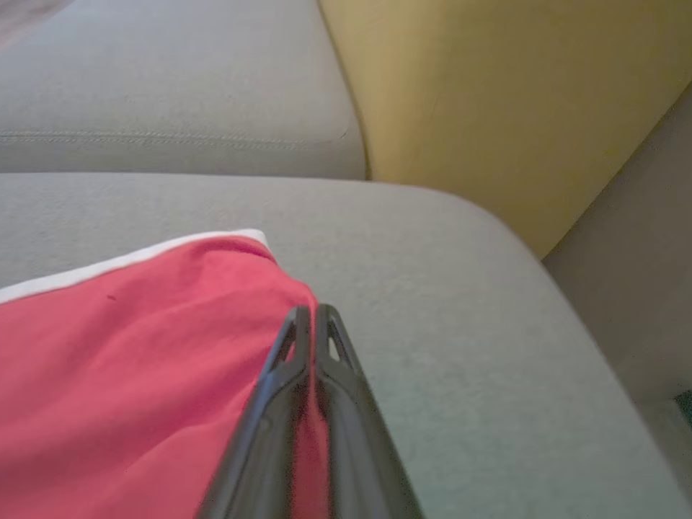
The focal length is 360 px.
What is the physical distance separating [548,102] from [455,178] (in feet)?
0.376

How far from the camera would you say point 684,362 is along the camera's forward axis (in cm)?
51.8

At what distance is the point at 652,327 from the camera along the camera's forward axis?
45.7cm

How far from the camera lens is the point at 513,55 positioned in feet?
1.175

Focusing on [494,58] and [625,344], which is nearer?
[494,58]

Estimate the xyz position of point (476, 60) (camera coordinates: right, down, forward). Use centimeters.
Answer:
(12.3, -18.8, 36.2)

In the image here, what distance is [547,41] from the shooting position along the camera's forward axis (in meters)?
0.353

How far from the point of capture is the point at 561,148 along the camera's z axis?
44.2 centimetres

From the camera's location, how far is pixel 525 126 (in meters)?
0.412

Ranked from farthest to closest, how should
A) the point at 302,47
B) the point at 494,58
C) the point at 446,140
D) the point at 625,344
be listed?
the point at 302,47
the point at 625,344
the point at 446,140
the point at 494,58

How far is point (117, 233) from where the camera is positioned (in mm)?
225

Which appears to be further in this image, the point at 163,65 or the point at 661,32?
the point at 163,65

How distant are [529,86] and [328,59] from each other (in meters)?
0.407

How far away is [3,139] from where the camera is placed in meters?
0.365

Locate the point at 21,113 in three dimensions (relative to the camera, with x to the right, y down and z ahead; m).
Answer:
(-0.383, -0.176, 0.385)

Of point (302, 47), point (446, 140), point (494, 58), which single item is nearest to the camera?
point (494, 58)

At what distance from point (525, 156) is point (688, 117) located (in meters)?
0.171

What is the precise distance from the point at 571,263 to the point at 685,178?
0.169m

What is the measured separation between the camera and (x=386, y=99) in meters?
0.441

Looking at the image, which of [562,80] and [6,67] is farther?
[6,67]

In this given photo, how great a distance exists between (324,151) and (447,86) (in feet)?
0.544

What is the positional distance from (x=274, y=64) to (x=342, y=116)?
17.3cm

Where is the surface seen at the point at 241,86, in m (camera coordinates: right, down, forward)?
(-0.150, -0.247, 0.511)
